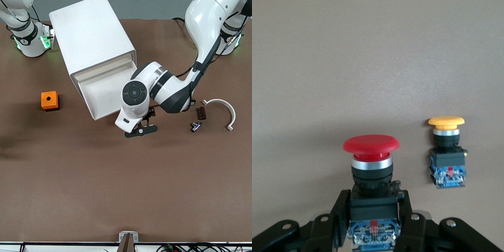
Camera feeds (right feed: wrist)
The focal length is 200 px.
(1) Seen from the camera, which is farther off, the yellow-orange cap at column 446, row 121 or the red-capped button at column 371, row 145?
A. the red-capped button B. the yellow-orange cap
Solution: B
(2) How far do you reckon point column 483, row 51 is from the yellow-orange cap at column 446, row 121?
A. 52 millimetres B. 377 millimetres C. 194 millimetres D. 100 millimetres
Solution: D
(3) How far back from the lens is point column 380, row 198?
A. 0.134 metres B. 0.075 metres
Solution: A
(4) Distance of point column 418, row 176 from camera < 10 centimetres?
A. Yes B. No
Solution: B
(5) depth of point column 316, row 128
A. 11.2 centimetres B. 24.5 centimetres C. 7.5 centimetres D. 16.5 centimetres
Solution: B
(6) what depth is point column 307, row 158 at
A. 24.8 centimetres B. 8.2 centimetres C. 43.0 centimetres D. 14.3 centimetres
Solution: A
